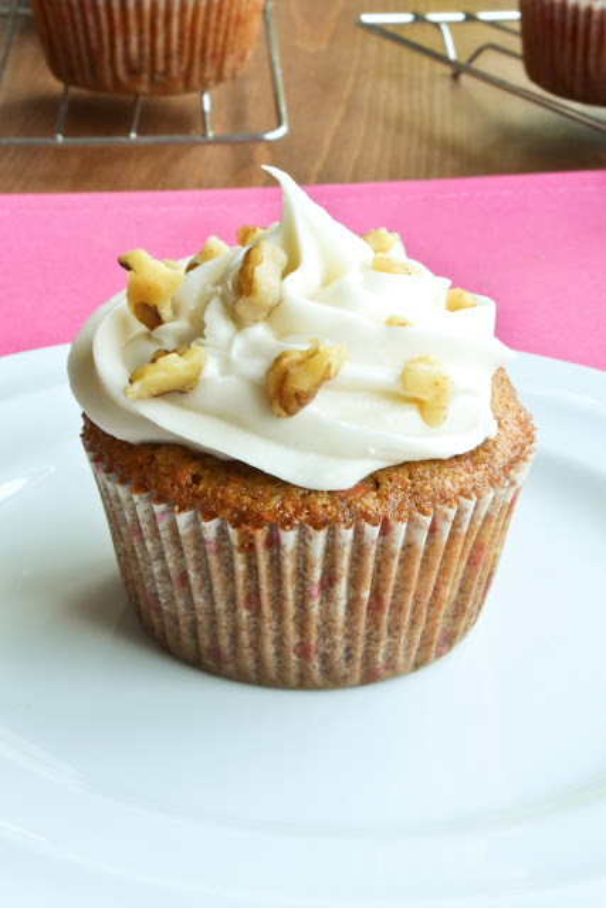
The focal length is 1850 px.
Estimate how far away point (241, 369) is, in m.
0.282
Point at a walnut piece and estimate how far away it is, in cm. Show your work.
Position in the image: (260, 281)
Edge pixels: (250, 321), (268, 241)
Size in the image = sqrt((268 - 250)^2 + (321 - 241)^2) = 82 px
Actual size: about 1.3 cm
Distance from the camera = focal length * actual size / size in the image = 1850 * 1.3 / 82 = 29.3 cm
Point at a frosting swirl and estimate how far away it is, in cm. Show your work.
Position in the image: (303, 317)
Edge pixels: (68, 363), (511, 355)
Size in the image = sqrt((511 - 68)^2 + (363 - 355)^2) = 443 px
Actual size: about 6.9 cm
Distance from the camera = focal length * actual size / size in the image = 1850 * 6.9 / 443 = 28.8 cm
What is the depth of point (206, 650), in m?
0.303
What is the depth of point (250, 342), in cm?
28.5
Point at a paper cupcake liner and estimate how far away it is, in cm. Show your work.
Position in the image: (305, 586)
Edge pixels: (127, 586), (488, 586)
Size in the image = 488 - 127 = 361 px
Actual size: about 5.8 cm
Distance from the camera = focal length * actual size / size in the image = 1850 * 5.8 / 361 = 29.7 cm
